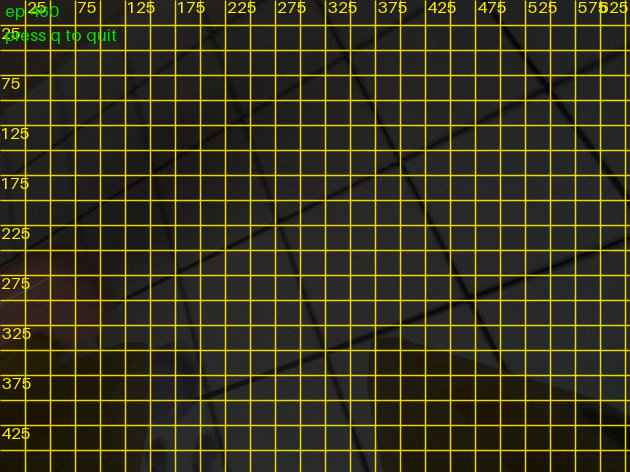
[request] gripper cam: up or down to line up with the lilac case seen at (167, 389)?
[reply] down
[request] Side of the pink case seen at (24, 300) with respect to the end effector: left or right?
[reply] left
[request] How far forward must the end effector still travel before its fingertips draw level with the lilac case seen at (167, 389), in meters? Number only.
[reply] 0.191
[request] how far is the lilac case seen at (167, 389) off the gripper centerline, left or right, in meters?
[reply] left by 0.067
